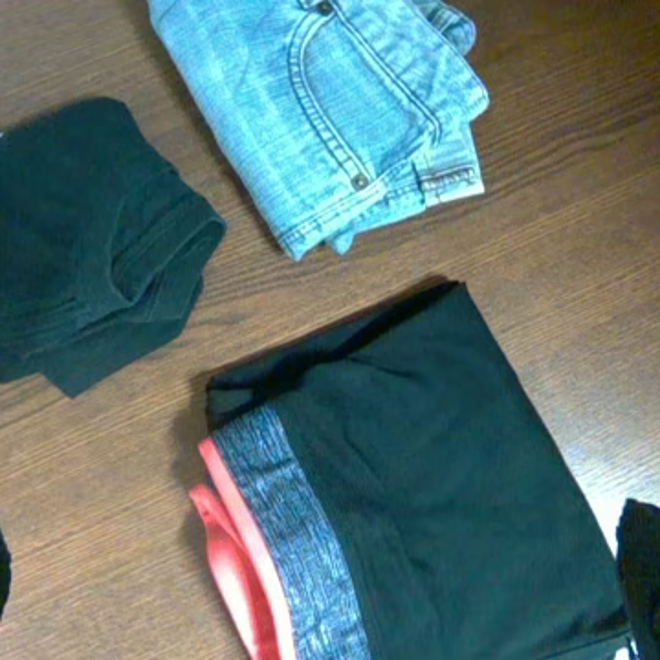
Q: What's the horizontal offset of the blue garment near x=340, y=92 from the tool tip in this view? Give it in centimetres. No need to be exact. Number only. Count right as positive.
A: 3
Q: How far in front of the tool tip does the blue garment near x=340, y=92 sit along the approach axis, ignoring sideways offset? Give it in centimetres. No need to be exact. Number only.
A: 31
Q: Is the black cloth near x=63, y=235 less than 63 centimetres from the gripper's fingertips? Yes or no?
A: Yes.
